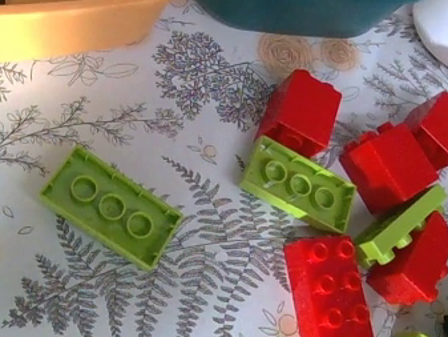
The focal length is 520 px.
In a straight line, how far is the orange tub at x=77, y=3 from the fingertips?
Around 16.6 centimetres

teleop check: sideways distance from claw to the green brick at x=87, y=191?
Left 5.5 centimetres

Report the distance the green brick at x=87, y=191 lies ahead of the fingertips along the gripper's heading.
Around 14.2 centimetres

